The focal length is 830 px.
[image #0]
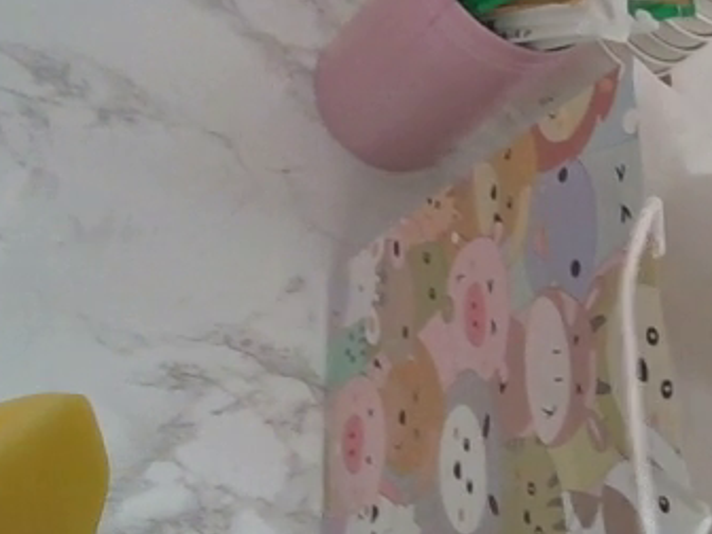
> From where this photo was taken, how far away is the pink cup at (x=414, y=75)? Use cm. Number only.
45.0
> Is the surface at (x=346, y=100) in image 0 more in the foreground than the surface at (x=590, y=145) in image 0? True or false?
false
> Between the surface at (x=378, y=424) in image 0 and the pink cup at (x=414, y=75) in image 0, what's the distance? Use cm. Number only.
18.7
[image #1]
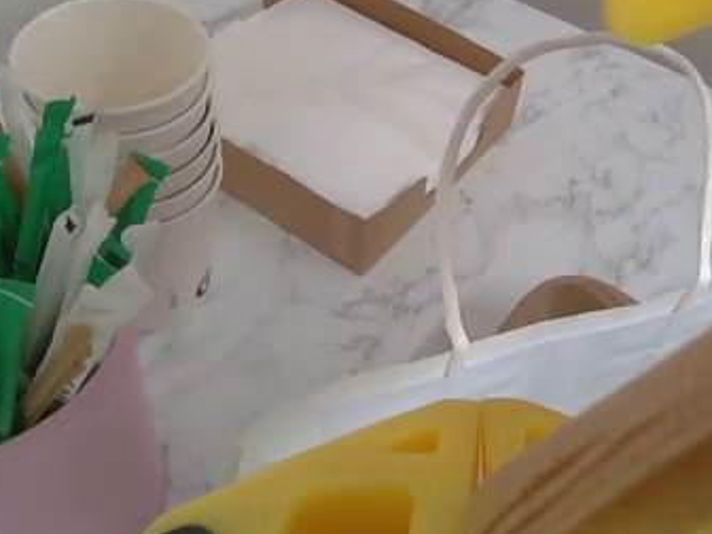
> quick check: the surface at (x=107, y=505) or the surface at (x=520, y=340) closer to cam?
surface at (x=520, y=340)
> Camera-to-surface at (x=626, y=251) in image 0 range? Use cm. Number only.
24.0
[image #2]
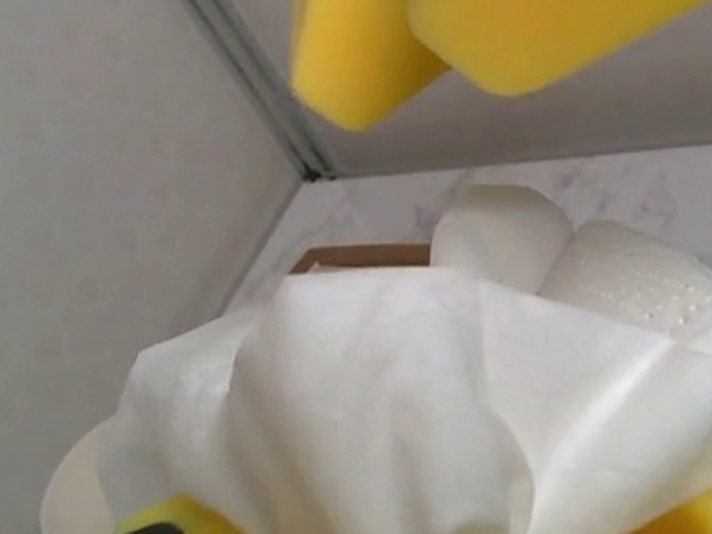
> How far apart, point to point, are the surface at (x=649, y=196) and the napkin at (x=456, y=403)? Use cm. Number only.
71.9
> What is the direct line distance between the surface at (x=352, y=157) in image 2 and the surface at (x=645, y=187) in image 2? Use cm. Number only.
40.8
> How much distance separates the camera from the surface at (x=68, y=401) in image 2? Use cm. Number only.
80.0
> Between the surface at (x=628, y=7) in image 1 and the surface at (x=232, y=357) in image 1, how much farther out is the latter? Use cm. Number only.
45.9
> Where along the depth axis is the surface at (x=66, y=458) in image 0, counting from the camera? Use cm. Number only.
9.5
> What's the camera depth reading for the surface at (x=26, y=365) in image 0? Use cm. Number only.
42.1
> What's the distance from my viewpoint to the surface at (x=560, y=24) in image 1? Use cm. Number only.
76.9
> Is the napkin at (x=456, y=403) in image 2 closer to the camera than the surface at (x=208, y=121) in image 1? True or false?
true
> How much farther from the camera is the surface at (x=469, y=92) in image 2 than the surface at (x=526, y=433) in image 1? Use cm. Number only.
79.9
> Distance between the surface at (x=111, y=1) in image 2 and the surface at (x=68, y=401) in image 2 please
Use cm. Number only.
38.4
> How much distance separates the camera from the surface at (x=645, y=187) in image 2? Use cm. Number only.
73.0
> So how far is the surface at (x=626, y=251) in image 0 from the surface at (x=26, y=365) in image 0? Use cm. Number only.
30.1
